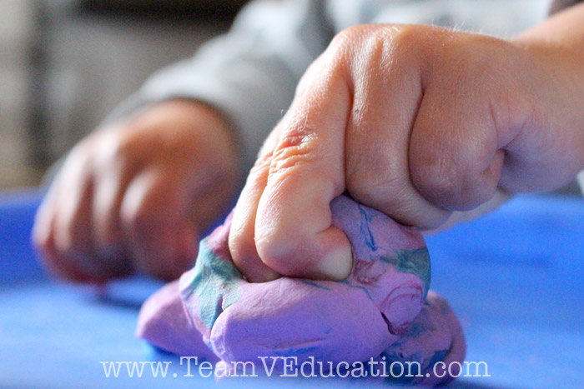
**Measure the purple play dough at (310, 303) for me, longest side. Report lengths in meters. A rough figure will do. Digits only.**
0.08

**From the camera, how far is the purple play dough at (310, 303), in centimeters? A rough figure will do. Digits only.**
26

